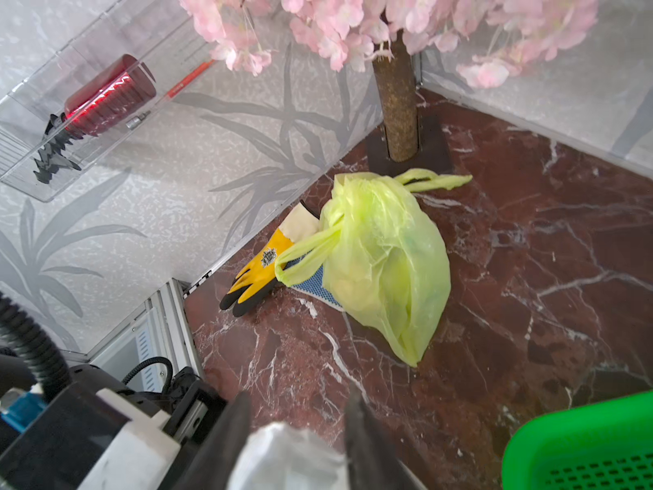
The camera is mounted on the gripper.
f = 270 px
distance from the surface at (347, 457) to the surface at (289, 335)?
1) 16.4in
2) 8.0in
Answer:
1
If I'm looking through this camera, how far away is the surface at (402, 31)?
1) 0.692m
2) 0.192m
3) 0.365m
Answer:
3
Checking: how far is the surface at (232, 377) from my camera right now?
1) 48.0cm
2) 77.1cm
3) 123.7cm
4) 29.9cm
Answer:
1
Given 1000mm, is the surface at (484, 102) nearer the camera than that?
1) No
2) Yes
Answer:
2
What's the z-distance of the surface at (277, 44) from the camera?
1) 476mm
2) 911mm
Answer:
1
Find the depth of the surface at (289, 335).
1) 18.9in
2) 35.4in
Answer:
1
